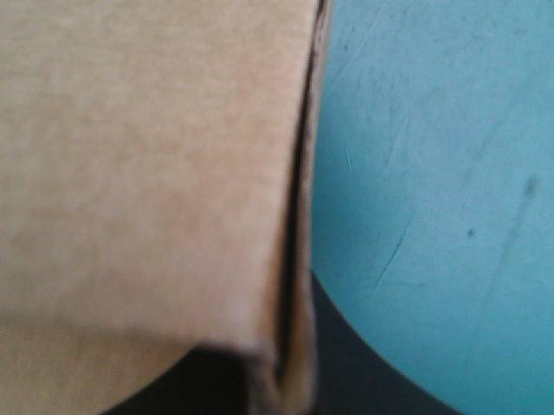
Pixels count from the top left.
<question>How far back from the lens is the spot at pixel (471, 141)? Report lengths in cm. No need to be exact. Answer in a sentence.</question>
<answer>It's roughly 22 centimeters from the lens.</answer>
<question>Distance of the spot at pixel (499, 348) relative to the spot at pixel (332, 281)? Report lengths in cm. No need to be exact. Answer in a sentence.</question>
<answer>They're about 9 centimeters apart.</answer>
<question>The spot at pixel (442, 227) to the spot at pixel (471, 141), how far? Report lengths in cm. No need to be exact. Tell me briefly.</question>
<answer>Best guess: 5 centimeters.</answer>
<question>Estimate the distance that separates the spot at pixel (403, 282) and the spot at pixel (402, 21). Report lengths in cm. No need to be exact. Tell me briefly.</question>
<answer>Around 14 centimeters.</answer>
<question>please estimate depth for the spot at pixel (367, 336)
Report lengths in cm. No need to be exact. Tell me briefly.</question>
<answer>Close to 24 centimeters.</answer>
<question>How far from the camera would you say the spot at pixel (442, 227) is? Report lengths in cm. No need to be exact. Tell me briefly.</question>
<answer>23 centimeters from the camera.</answer>
